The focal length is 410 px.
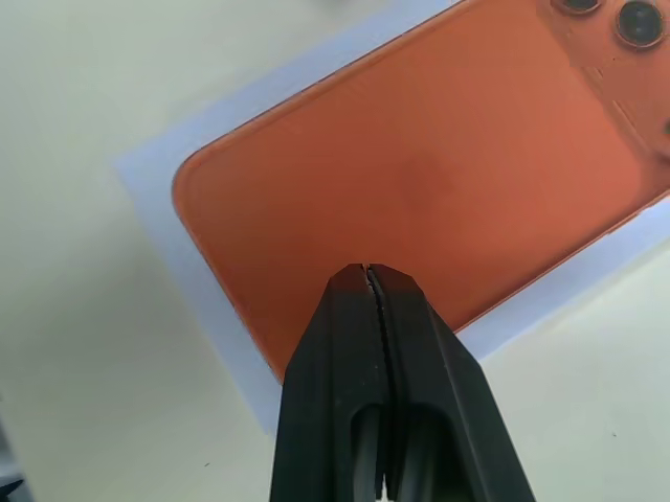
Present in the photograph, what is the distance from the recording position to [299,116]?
4.34 inches

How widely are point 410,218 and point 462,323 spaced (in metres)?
0.03

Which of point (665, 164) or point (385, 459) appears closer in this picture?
point (385, 459)

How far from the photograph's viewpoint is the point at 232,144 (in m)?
0.11

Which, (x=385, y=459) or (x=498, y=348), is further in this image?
(x=498, y=348)

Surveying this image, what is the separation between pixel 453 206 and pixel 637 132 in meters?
0.07

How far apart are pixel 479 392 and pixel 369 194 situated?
58mm

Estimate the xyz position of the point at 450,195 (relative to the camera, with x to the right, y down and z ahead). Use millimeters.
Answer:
(31, -14, 106)

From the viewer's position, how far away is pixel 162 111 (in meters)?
0.12

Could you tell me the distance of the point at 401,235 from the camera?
104 millimetres

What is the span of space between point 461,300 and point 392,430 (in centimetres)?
4.9

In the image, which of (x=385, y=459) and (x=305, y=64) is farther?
(x=305, y=64)

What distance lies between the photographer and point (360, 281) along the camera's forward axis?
0.08 metres

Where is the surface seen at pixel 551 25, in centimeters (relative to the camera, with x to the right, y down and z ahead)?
(6.7, -6.8, 12.3)

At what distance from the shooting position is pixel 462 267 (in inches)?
4.06

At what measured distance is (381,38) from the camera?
0.13 meters

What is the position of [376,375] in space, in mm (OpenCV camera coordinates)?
(7, 18, 61)

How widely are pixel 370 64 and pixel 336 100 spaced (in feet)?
0.05

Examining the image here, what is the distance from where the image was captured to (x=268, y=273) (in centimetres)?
10.2

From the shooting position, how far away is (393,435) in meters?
0.06
